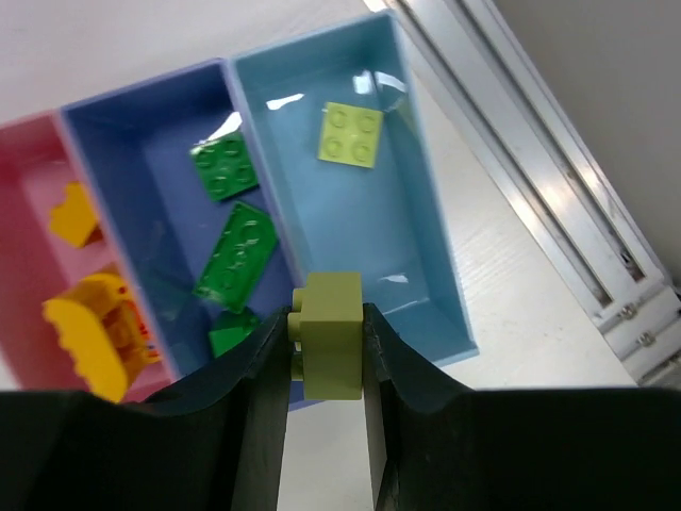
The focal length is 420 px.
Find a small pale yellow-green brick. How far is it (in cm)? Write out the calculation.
Location: (351, 130)
Edges: (346, 163), (355, 106)
Size in pixels = √((355 - 346)² + (163 - 106)²) = 58 px
True size ≈ 3.1 cm
Depth = focal length × true size / size in pixels = 420 × 3.1 / 58 = 22.4 cm
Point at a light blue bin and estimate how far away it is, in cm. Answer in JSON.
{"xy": [344, 217], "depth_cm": 26.3}
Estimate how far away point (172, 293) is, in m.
0.229
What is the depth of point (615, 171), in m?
0.279
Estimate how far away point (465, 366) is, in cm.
29.9
